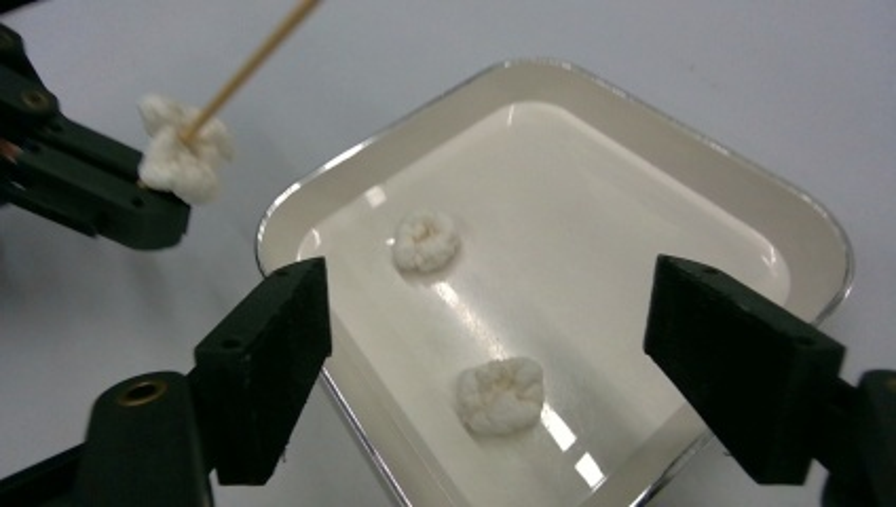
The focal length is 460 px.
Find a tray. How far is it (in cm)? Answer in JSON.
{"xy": [580, 186], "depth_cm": 17.8}
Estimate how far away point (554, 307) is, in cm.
15.1
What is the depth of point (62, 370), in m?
0.165
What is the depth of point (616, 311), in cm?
14.7
